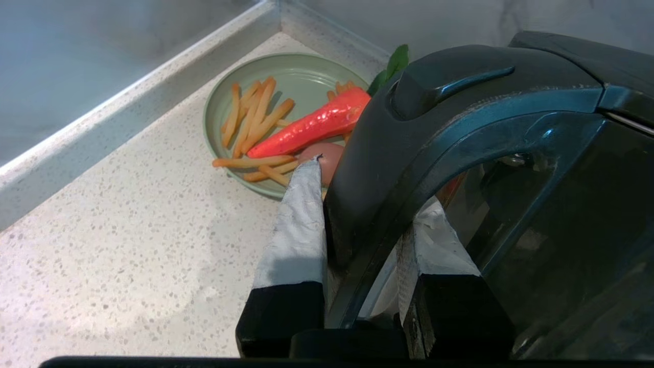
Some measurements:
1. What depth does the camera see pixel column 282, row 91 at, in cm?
40 cm
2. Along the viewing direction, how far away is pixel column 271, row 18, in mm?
436 mm
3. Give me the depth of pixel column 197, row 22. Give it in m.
0.36 m
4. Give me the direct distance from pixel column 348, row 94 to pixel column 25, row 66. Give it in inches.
11 in
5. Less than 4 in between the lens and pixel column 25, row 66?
no
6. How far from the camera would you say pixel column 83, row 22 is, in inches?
10 in
